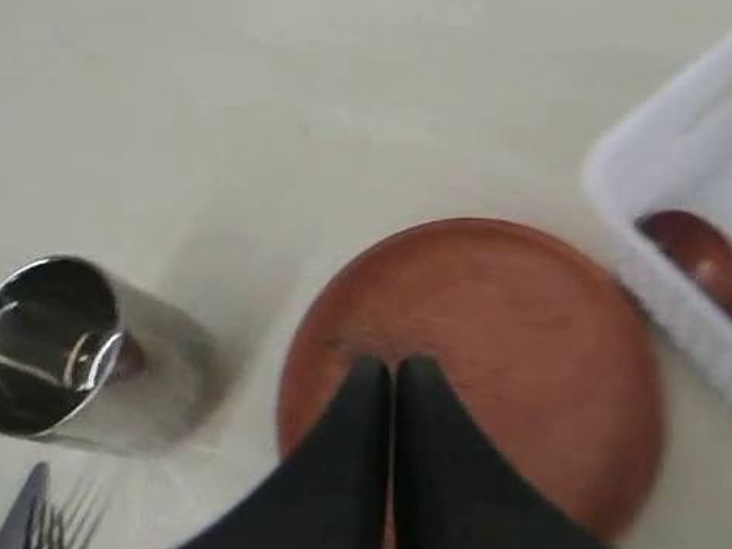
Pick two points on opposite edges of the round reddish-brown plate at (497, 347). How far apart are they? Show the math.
Real size ≈ 14.9 cm
Edge pixels: (304, 315), (663, 407)
Apparent size = √((663 − 304)² + (407 − 315)²) = 371 px
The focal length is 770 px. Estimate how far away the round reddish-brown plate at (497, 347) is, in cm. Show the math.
Distance from the camera = focal length × real size / apparent size = 770 × 14.9 / 371 = 30.9 cm
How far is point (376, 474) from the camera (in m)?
0.087
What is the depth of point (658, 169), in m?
0.295
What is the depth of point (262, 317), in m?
0.352
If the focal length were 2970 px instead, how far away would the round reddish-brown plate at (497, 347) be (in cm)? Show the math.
Distance from the camera = focal length × real size / apparent size = 2970 × 14.9 / 371 = 119.3 cm
